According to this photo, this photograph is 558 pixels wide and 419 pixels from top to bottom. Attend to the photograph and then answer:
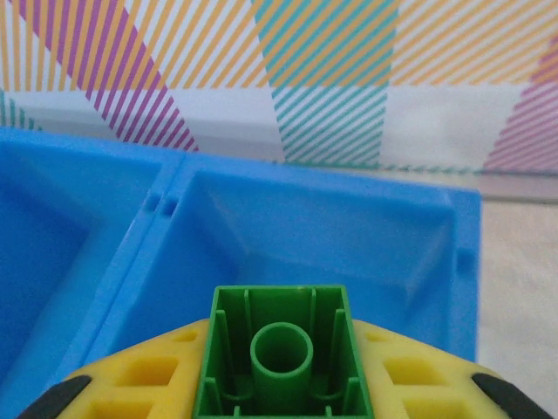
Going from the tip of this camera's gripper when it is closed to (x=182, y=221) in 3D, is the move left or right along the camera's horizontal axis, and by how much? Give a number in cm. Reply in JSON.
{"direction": "left", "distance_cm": 5.1}

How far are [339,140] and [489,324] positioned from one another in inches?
7.02

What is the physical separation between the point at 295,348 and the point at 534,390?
214 mm

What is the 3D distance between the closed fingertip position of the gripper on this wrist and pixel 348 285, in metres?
0.163

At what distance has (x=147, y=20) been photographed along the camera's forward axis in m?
0.233

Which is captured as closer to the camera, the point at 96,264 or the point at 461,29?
the point at 461,29

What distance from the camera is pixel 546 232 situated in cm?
25.3

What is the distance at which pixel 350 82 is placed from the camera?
0.814 feet

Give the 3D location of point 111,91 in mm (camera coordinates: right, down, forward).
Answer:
(-143, -104, 298)

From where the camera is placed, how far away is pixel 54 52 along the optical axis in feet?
0.888

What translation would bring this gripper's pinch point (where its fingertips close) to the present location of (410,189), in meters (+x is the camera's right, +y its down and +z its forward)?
(0.063, -0.045, 0.070)

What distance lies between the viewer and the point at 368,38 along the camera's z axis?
217 millimetres

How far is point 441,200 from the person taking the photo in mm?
156

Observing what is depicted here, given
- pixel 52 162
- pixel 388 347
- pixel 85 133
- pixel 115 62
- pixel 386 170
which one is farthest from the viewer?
pixel 85 133

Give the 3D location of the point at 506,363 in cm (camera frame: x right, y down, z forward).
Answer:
(14.8, 9.8, 21.7)

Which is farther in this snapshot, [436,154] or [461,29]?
[436,154]

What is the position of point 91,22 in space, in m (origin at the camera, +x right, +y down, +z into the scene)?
(-0.131, -0.134, 0.241)

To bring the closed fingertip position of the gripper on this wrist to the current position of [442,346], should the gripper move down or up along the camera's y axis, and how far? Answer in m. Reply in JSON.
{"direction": "down", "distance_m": 0.019}

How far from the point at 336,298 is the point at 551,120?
26.0cm

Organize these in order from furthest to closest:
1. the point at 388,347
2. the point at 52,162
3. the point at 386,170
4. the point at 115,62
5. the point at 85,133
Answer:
1. the point at 85,133
2. the point at 386,170
3. the point at 115,62
4. the point at 52,162
5. the point at 388,347

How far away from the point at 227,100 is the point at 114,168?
0.113 m

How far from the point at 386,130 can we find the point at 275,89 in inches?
3.84

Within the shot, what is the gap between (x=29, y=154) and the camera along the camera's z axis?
0.774ft

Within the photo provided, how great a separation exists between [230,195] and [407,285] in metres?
0.133

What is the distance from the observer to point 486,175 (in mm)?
295

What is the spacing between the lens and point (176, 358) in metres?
0.070

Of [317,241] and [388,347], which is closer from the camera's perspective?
[388,347]
